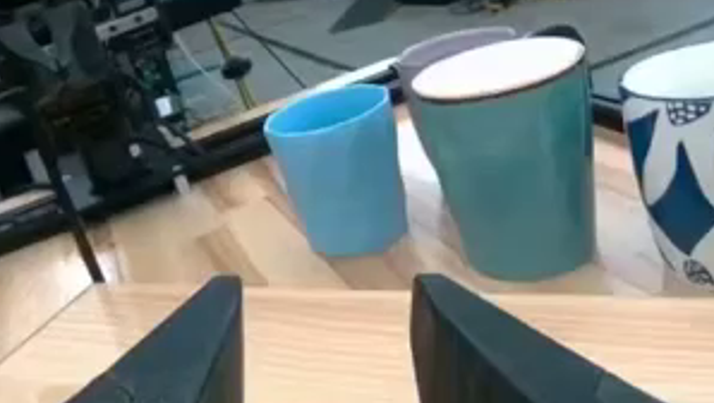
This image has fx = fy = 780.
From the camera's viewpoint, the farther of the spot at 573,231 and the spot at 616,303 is the spot at 573,231.
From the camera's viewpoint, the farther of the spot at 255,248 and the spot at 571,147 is the spot at 255,248.
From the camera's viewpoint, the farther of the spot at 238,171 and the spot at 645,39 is the spot at 645,39.
